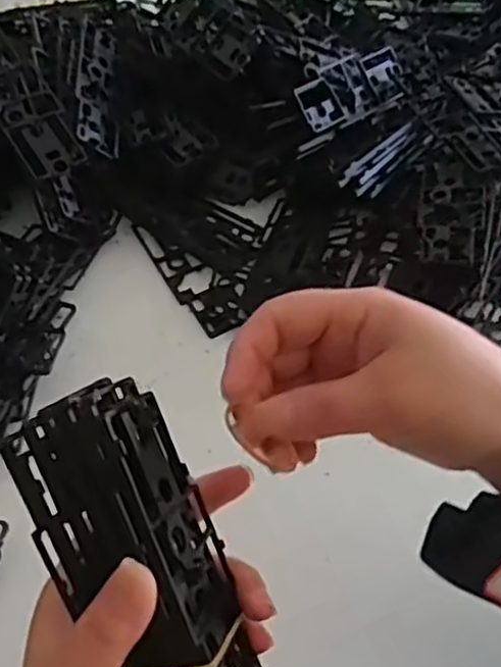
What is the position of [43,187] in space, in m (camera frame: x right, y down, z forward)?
(-0.138, -0.097, 0.482)

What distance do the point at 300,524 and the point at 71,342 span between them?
0.635 ft

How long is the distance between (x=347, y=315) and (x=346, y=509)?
18.3 cm

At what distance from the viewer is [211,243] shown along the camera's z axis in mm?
509

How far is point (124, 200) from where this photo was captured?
54.0 centimetres

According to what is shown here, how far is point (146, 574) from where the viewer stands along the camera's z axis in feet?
0.761

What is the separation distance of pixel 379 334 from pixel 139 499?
0.104 meters

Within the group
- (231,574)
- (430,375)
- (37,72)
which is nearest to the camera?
(430,375)

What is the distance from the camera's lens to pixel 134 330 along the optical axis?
1.591 ft

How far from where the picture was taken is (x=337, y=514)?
411 mm

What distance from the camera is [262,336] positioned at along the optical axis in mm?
268

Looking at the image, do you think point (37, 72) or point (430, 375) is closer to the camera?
point (430, 375)

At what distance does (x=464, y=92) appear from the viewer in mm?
559

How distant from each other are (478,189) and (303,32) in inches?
7.83

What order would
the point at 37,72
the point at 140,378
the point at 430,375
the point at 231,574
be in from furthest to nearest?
1. the point at 37,72
2. the point at 140,378
3. the point at 231,574
4. the point at 430,375

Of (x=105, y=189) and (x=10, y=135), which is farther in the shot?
(x=105, y=189)

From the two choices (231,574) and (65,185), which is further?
(65,185)

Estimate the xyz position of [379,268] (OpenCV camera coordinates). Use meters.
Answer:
(0.091, -0.046, 0.502)

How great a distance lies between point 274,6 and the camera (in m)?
0.582

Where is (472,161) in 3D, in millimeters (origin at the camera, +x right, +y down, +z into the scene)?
(161, -124, 515)

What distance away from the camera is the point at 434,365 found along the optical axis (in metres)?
0.249

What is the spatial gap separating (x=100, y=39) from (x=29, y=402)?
0.294 meters

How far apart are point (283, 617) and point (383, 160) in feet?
1.035
